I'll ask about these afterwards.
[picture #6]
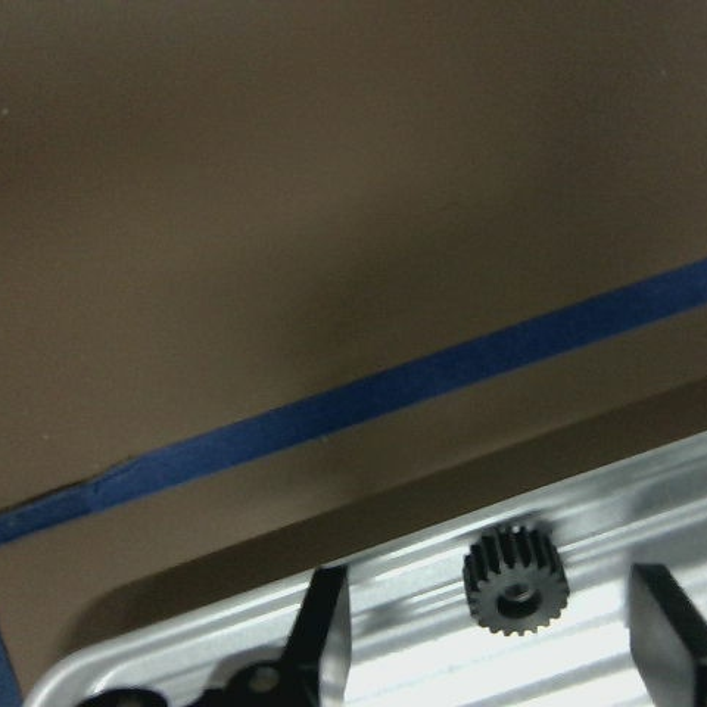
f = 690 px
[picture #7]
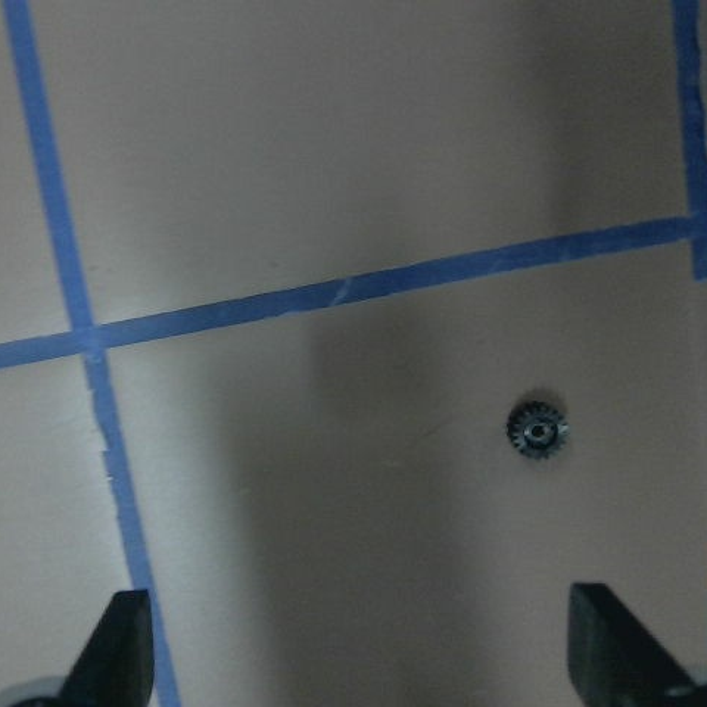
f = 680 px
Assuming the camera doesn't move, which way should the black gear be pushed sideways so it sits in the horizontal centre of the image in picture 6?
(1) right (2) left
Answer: (2) left
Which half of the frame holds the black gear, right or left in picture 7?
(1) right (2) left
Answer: (1) right
